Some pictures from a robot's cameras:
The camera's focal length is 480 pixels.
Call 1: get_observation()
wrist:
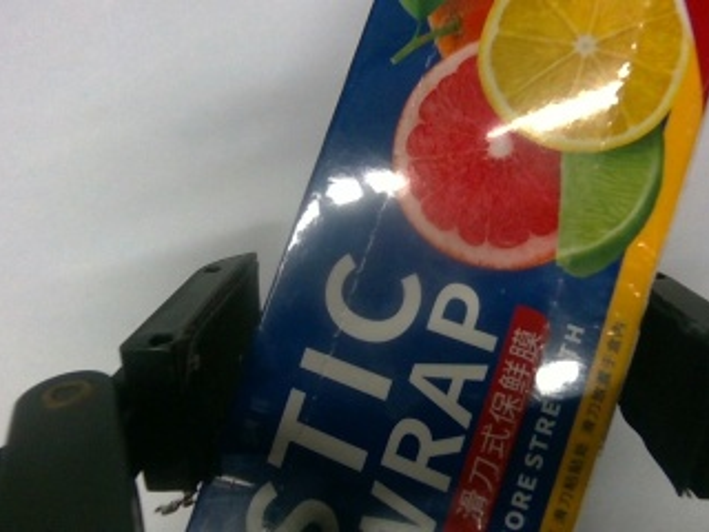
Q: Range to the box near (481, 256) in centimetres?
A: 6.8
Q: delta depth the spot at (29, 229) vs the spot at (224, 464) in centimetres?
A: 8.2
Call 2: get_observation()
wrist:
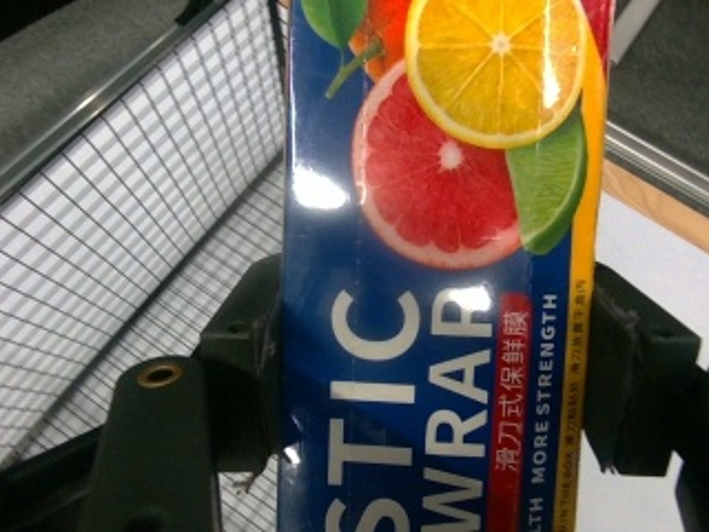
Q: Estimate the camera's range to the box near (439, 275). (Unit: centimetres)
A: 7.0
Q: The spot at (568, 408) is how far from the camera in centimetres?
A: 6.9
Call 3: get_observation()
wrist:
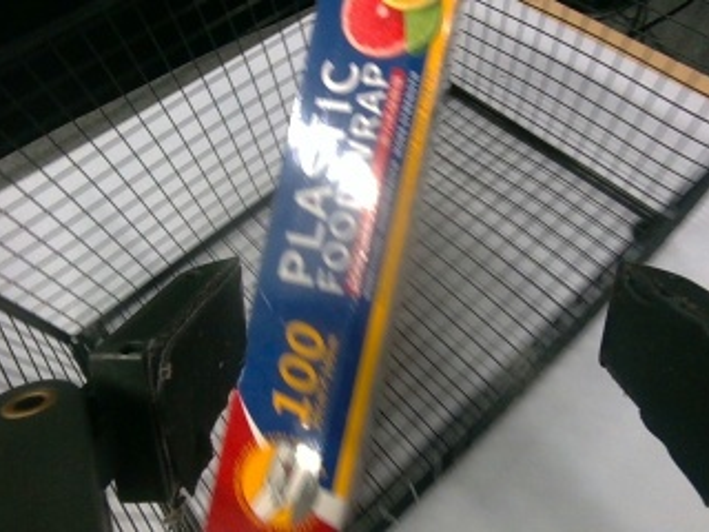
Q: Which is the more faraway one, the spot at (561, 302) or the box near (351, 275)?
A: spot at (561, 302)
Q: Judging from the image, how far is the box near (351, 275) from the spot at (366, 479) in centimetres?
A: 12.6
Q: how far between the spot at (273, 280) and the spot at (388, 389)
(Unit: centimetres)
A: 11.5
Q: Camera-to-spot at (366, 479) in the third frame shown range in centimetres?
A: 24.5
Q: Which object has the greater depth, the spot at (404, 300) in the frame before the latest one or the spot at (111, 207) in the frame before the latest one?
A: spot at (111, 207) in the frame before the latest one
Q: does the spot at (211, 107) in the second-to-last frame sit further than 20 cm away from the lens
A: Yes
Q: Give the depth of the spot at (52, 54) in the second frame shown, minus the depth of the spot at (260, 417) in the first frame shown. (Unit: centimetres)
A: 107.3
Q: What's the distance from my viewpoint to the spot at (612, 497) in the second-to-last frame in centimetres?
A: 32.0
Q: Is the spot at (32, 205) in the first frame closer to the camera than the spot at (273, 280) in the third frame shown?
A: Yes
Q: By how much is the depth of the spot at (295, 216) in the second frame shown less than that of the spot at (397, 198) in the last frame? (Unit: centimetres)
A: 10.2
